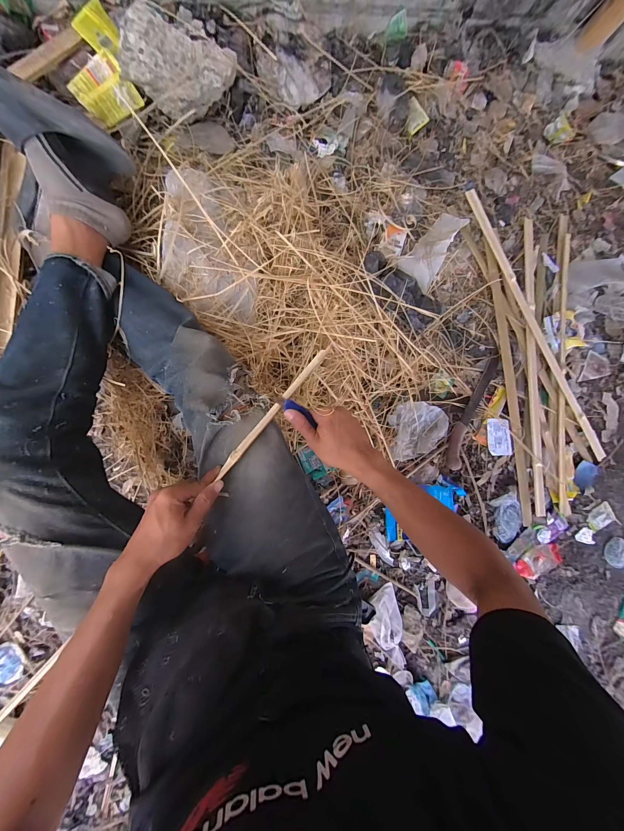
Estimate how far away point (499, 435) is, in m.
0.844
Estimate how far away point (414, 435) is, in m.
0.775
